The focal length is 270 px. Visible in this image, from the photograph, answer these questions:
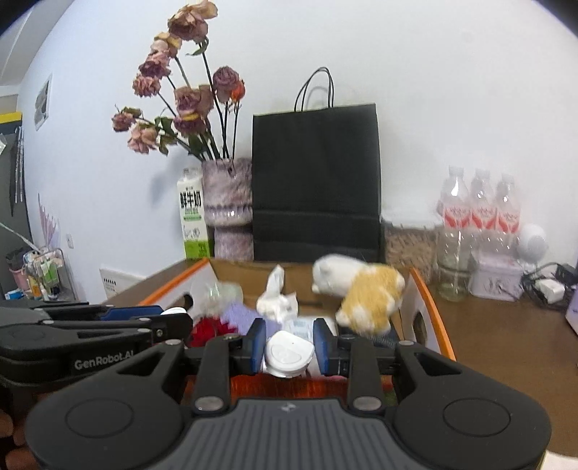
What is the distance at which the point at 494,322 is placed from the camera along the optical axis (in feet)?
1.049

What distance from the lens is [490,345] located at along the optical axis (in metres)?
0.275

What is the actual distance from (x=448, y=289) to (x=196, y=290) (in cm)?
42.1

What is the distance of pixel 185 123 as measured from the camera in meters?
0.439

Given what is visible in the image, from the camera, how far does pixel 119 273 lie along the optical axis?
1027 mm

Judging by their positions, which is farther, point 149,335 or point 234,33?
point 234,33

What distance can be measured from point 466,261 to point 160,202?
0.862 m

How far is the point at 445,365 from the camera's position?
0.069 m

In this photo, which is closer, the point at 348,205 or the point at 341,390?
the point at 341,390

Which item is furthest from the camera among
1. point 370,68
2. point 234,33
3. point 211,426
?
point 234,33

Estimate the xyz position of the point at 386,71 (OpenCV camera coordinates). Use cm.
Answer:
(20.7, -40.9, 44.6)

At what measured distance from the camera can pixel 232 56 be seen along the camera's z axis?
54.7 cm

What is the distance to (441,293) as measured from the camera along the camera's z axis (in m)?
0.421

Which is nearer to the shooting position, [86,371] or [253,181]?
[86,371]

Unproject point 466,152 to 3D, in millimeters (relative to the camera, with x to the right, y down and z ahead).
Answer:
(370, -227, 442)

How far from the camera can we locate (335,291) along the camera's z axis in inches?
13.24

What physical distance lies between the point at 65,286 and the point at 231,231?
65.31 inches

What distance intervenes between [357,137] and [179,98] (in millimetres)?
338

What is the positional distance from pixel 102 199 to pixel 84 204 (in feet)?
0.699

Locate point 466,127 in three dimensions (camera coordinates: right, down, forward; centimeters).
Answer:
(37.0, -27.9, 42.3)

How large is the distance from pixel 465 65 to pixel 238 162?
1.832ft

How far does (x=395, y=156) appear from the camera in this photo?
1.672 feet

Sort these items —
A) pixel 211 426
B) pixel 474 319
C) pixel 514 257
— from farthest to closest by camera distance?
pixel 514 257
pixel 474 319
pixel 211 426
